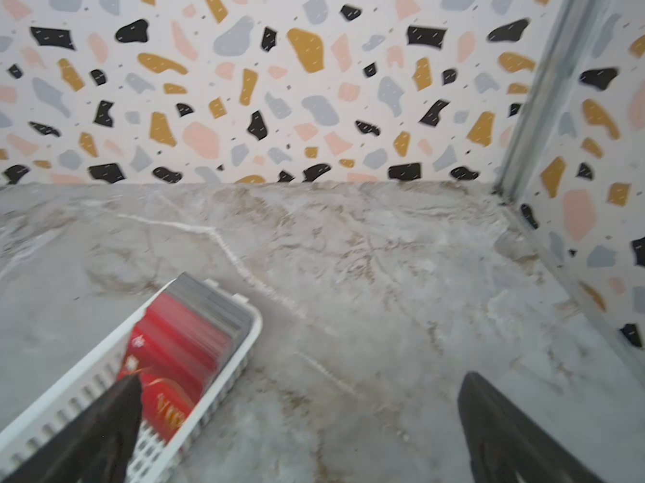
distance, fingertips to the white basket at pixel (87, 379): 24 cm.
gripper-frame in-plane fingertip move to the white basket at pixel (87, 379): Left by 17 cm and down by 13 cm.
